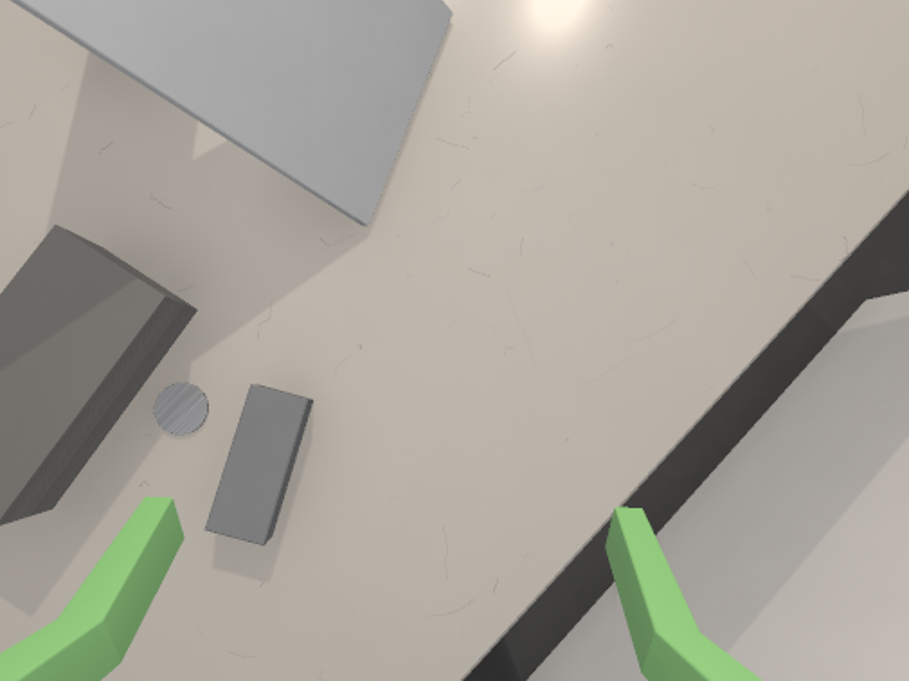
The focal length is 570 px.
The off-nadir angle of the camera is 7 degrees.
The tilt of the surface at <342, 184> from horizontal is 45 degrees.
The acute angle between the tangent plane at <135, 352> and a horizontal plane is 89 degrees.
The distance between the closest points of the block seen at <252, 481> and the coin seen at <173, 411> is 19 millimeters.
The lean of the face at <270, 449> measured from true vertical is 90 degrees.
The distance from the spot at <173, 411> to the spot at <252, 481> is 53 millimeters.
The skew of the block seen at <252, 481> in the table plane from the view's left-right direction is 75 degrees.
